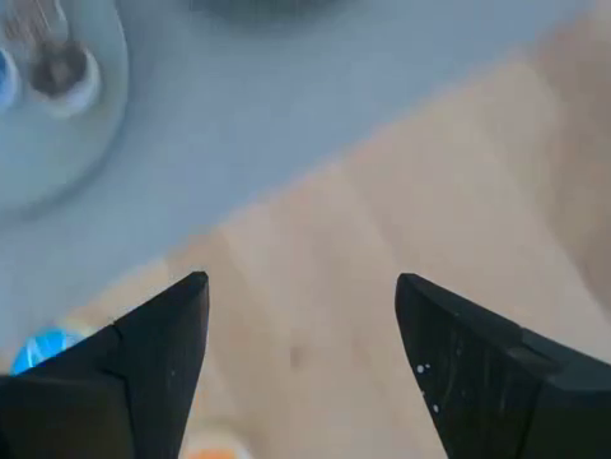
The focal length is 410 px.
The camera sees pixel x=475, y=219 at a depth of 27.9 cm.
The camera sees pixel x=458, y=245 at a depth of 27.8 cm.
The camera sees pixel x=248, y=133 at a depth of 29.0 cm.
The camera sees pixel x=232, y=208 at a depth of 28.8 cm.
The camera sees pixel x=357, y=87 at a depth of 28.8 cm.
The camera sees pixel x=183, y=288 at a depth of 9.1 cm.
